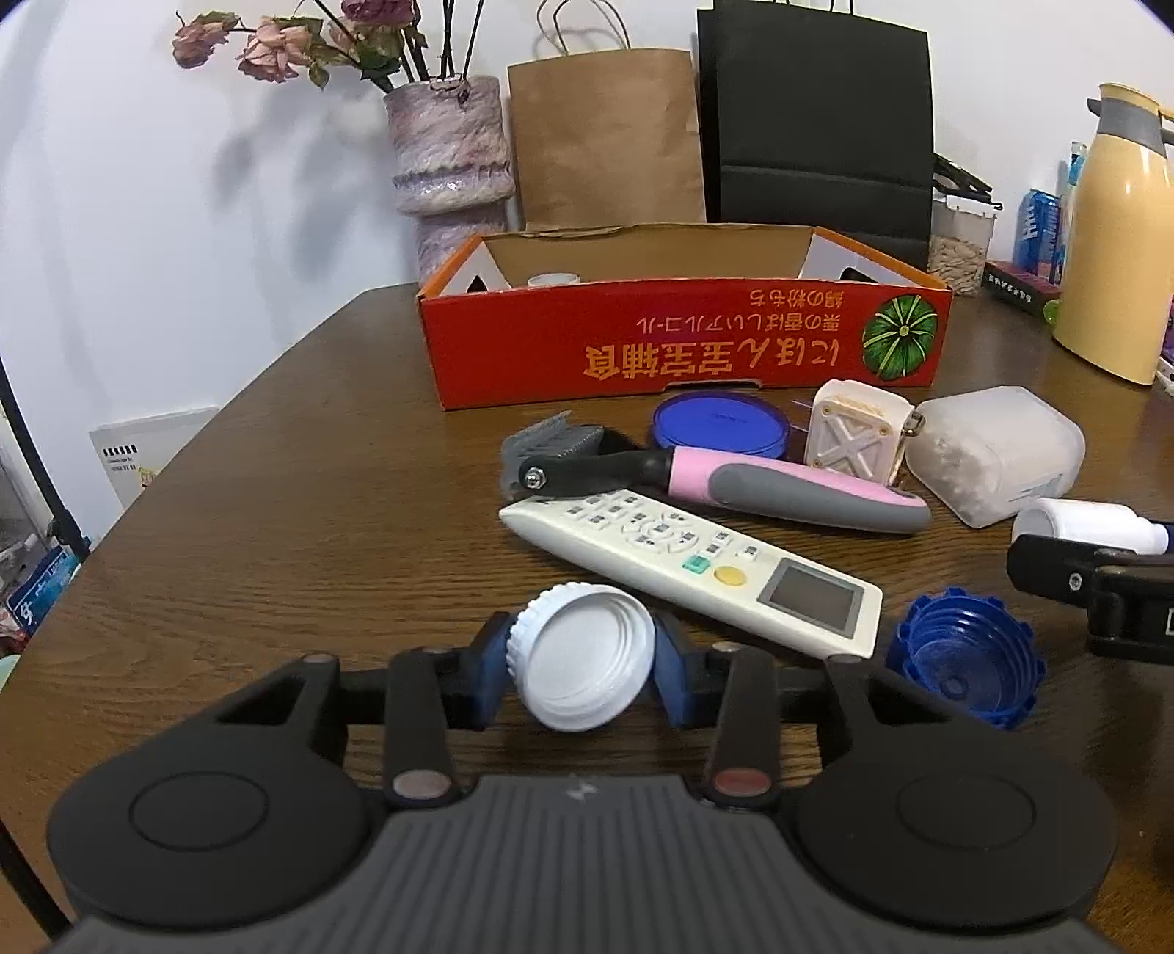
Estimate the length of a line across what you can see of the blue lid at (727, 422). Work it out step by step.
Actual size ≈ 6.6 cm
Endpoints: (653, 415), (789, 428)
Size in pixels = sqrt((789 - 653)^2 + (428 - 415)^2) = 137 px
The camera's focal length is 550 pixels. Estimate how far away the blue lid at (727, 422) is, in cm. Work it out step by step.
Depth = focal length * actual size / size in pixels = 550 * 6.6 / 137 = 26.5 cm
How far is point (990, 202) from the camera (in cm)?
45.4
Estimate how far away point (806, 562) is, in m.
0.18
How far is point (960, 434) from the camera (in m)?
0.20
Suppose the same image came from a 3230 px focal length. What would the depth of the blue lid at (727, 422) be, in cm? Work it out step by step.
Depth = focal length * actual size / size in pixels = 3230 * 6.6 / 137 = 155.6 cm
